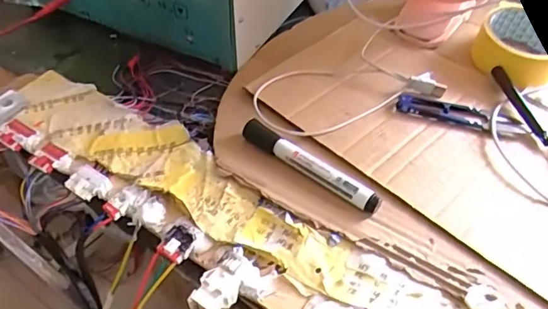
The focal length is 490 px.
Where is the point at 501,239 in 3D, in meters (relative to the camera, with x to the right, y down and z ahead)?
(0.172, 0.064, 0.371)

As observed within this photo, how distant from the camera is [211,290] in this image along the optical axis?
0.33 metres

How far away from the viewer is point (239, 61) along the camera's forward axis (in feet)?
1.69

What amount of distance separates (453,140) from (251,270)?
0.743 feet

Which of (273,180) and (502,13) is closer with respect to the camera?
(273,180)

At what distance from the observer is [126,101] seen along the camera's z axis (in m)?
0.47

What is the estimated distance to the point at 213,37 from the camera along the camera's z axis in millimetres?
498

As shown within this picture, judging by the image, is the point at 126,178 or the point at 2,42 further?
the point at 2,42

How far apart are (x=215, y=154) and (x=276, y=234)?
0.312ft

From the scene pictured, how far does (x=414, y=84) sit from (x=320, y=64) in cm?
9.8

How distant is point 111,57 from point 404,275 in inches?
16.09

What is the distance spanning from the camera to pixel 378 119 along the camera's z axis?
457 millimetres

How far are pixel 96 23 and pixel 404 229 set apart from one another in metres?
0.42

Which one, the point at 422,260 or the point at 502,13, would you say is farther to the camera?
the point at 502,13

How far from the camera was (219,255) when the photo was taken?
35.6 cm

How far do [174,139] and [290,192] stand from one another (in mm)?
115

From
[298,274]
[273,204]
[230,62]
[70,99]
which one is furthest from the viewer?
[230,62]

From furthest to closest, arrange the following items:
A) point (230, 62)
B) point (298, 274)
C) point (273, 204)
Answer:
point (230, 62), point (273, 204), point (298, 274)

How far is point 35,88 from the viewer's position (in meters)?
0.48

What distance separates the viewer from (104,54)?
56.8cm

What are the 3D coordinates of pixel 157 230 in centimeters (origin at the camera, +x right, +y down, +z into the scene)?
(-9.0, 5.8, 37.5)

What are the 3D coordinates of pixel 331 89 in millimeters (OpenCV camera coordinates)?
(57, -64, 485)

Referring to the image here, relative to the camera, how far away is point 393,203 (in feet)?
1.28
